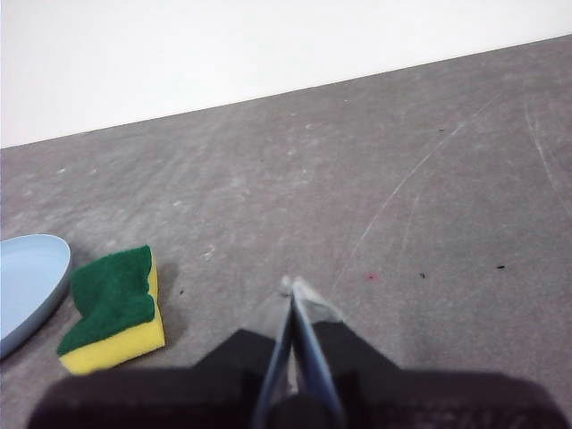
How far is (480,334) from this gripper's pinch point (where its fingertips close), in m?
0.17

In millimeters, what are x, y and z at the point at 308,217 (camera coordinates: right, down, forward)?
(15, 4, 392)

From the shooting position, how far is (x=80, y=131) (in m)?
0.86

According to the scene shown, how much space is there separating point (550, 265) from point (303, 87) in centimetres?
58.0

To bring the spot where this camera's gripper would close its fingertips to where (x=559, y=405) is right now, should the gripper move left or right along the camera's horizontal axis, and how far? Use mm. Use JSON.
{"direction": "right", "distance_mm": 133}

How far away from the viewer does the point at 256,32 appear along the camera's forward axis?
28.24 inches

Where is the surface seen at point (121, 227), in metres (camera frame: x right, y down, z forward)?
(-0.197, 0.016, 0.465)

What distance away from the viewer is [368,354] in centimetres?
8.5

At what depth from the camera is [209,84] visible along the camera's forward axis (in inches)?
30.62

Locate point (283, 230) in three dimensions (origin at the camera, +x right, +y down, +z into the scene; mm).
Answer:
(-9, 16, 385)

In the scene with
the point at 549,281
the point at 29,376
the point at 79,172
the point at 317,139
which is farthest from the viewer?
the point at 79,172

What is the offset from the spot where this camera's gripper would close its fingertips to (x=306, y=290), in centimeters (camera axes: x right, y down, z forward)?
(0.4, -0.2, -0.8)

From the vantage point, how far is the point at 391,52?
71.2 centimetres

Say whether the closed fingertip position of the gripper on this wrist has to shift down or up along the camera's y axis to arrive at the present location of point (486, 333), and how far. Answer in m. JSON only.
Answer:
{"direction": "down", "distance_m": 0.047}

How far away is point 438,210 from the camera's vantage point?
0.35 meters

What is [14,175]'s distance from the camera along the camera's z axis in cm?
72.0

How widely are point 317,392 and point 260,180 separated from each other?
408 millimetres

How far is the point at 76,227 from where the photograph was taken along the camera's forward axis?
491mm

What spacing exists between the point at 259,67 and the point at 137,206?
38.6 centimetres

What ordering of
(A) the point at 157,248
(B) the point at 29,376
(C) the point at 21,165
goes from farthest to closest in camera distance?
1. (C) the point at 21,165
2. (A) the point at 157,248
3. (B) the point at 29,376

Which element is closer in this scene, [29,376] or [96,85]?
[29,376]

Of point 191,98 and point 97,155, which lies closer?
point 97,155

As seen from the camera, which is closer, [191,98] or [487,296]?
[487,296]

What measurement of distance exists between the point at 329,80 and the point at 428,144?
34.6cm

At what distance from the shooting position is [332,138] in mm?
537
